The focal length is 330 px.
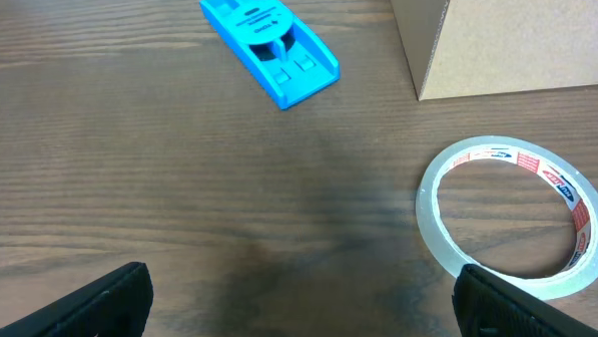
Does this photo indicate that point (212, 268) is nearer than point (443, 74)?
Yes

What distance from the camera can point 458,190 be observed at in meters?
0.193

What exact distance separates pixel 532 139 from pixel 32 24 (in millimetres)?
458

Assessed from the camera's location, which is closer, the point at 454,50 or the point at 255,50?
the point at 454,50

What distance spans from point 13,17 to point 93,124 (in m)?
0.209

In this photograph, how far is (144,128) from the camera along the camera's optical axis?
24.3cm

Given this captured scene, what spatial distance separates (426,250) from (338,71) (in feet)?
0.445

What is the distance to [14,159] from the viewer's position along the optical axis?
0.793 ft

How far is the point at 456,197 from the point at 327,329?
105 millimetres

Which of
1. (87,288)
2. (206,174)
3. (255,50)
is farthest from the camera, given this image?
(255,50)

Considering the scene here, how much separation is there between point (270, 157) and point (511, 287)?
0.530ft

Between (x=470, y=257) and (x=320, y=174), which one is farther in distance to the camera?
(x=320, y=174)

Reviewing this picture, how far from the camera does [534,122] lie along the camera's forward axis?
21.1 cm

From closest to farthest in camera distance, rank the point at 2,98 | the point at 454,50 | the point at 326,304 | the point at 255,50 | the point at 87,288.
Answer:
the point at 87,288 < the point at 326,304 < the point at 454,50 < the point at 255,50 < the point at 2,98

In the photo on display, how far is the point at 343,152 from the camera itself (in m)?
0.215

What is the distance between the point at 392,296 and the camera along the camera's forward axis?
6.63 inches

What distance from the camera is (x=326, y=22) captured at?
281 millimetres

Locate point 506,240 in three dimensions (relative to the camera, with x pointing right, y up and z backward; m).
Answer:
(0.113, -0.039, -0.176)

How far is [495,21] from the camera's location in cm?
17.4

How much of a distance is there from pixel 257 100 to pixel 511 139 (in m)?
0.170

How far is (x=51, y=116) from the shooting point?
0.853ft

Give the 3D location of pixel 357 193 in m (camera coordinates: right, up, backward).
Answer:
(0.035, -0.015, -0.199)

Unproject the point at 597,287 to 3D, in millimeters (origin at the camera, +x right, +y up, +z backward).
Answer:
(149, -59, -160)
